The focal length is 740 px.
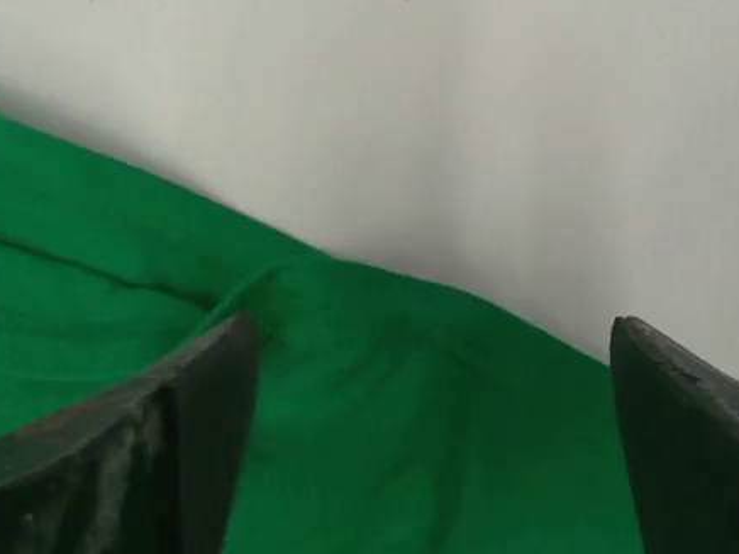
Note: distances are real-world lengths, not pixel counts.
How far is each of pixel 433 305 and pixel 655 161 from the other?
0.254 ft

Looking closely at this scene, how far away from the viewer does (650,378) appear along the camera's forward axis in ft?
0.393

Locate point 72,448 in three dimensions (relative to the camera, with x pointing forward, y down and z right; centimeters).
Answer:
(8.7, 1.9, -3.3)

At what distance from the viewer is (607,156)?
0.684 feet

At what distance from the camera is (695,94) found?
0.672ft

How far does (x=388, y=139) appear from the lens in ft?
0.743

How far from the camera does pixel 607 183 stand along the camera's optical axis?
0.207m

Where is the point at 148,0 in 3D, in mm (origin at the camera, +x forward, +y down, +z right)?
(257, -96, -76)

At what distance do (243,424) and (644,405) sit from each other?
0.073 m

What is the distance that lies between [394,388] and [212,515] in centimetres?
9.1

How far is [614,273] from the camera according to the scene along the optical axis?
0.203 m

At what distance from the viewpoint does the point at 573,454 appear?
0.194 meters

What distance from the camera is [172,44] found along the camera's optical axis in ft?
0.825

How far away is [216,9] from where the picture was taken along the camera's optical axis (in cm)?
24.9

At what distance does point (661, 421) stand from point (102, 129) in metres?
0.206

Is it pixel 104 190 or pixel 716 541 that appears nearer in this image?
pixel 716 541

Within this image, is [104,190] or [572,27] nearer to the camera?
[572,27]

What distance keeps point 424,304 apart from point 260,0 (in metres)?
0.119

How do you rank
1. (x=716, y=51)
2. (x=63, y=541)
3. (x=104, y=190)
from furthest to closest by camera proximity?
(x=104, y=190) > (x=716, y=51) > (x=63, y=541)

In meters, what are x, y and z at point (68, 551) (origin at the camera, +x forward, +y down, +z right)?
(0.080, 0.028, -0.030)

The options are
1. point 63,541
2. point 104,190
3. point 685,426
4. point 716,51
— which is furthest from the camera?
point 104,190

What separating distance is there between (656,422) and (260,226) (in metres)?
0.142

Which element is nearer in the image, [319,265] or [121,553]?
[121,553]
